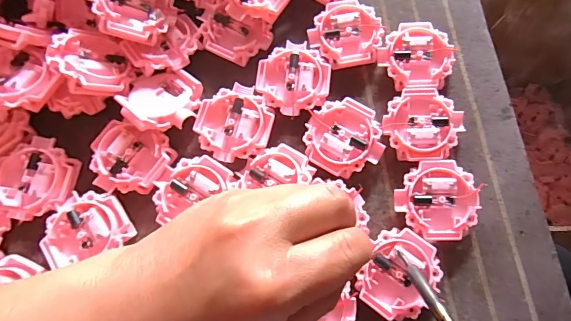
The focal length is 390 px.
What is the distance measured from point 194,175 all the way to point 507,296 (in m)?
0.220

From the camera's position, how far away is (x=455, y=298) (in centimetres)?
24.3

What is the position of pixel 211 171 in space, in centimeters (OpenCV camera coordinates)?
(-4.8, 0.7, 27.7)

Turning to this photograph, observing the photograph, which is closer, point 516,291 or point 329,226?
point 329,226

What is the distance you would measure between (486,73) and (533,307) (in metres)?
0.165

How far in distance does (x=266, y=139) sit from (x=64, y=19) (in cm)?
17.7

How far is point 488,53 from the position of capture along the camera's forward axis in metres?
0.277

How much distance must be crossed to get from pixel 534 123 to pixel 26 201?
0.903 meters

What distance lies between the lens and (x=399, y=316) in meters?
0.237

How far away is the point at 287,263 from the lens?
16.2cm

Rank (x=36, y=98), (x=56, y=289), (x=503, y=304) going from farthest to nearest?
(x=36, y=98)
(x=503, y=304)
(x=56, y=289)

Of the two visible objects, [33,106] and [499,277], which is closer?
[499,277]

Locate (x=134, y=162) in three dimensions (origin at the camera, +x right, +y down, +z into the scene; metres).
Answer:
(-0.101, 0.001, 0.289)

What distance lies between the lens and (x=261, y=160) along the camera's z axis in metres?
0.272

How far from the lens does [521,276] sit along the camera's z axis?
0.785ft

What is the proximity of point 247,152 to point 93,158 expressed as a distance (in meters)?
0.104

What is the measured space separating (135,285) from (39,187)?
6.03 inches

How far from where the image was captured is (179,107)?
28.3cm

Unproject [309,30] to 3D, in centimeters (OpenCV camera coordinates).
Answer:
(1.9, -9.9, 29.0)

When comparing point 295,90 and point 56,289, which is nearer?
point 56,289

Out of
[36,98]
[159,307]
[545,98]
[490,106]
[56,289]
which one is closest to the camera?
[159,307]

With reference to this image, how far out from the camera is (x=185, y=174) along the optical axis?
277mm

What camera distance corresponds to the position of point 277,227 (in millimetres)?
168
